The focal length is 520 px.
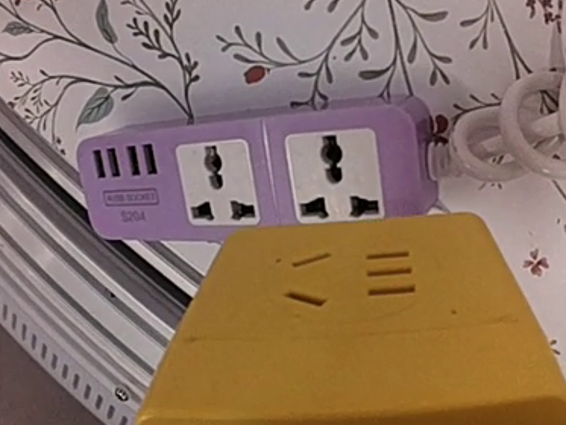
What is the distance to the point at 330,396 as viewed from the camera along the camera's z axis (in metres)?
0.065

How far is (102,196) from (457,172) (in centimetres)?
15.7

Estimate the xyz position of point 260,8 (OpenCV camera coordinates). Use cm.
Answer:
(-1.1, -8.5, 20.7)

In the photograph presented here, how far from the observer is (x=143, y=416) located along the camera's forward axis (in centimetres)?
6.7

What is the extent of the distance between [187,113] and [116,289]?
0.120 meters

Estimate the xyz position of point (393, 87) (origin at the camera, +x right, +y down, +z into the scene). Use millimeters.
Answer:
(43, -49, 195)

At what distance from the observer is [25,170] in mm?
306

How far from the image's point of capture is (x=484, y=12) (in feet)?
0.565

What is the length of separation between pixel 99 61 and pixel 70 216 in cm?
10.1

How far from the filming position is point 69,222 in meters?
0.303

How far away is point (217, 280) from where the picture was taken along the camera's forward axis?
0.316ft

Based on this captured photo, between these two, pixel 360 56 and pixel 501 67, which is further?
pixel 360 56

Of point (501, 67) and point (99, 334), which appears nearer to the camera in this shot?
point (501, 67)

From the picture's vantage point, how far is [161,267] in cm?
29.3

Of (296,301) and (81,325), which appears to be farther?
(81,325)

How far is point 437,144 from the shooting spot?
194mm

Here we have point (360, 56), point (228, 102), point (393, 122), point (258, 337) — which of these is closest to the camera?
point (258, 337)

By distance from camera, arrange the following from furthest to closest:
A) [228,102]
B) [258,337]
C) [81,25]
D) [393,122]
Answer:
[81,25] > [228,102] > [393,122] > [258,337]

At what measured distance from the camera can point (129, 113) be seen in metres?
0.251

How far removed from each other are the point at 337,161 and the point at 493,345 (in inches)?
4.79

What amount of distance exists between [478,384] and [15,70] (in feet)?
1.002

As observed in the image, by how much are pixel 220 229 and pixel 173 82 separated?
0.076 metres

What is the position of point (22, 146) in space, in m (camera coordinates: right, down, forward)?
(-0.165, -0.038, 0.298)
